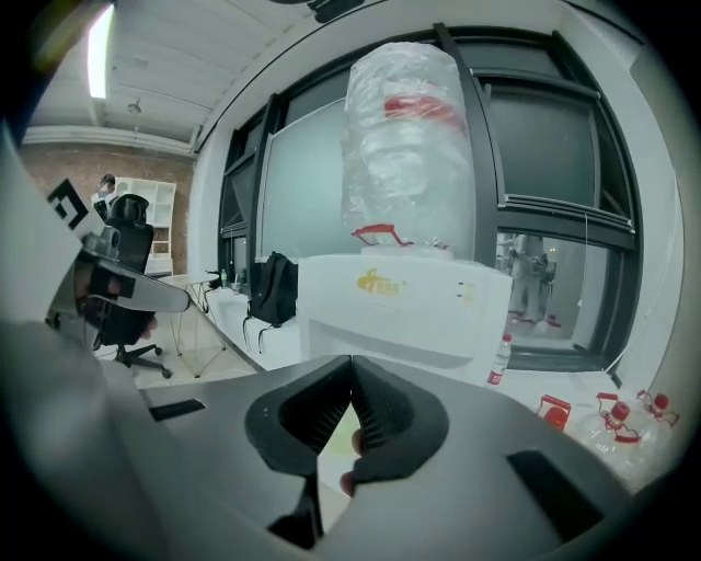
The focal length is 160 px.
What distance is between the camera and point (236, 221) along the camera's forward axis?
5.343ft

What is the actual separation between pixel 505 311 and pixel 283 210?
1424 millimetres

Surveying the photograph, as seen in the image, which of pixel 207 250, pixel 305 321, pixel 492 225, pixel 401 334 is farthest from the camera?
pixel 207 250

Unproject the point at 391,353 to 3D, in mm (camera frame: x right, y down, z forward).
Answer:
(58, 119, 232)

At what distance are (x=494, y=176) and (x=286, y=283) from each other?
124.4 centimetres

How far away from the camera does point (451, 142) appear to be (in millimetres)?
187

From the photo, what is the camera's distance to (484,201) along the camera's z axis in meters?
0.527

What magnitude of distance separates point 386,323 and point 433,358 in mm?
86

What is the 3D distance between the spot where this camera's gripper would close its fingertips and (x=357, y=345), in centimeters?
16.9

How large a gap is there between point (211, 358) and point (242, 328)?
465 mm

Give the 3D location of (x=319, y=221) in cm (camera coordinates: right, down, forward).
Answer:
(-22.2, -34.9, 105.0)

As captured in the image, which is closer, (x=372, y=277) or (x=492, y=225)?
(x=372, y=277)

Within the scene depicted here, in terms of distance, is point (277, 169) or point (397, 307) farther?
point (277, 169)

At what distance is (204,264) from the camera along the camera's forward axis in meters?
1.632

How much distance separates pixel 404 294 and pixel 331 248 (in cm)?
88.1

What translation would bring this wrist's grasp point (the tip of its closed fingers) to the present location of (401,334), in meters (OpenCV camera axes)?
(0.066, 0.020, 0.084)

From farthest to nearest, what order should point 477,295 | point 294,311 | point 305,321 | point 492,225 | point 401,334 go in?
point 294,311 → point 492,225 → point 305,321 → point 401,334 → point 477,295

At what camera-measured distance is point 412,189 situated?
190 millimetres

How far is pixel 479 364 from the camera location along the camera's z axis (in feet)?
0.510

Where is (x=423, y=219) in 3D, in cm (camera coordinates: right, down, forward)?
(9.5, -7.4, 20.7)

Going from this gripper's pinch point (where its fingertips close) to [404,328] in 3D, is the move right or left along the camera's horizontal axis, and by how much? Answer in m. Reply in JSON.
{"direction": "right", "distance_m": 0.069}

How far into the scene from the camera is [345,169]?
0.274 meters

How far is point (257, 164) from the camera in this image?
1.256 metres

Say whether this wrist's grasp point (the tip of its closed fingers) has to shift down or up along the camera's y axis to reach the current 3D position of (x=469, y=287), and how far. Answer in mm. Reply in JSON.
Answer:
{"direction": "up", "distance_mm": 39}

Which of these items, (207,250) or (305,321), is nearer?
(305,321)

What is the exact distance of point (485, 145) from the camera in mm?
476

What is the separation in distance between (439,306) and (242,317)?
1284 millimetres
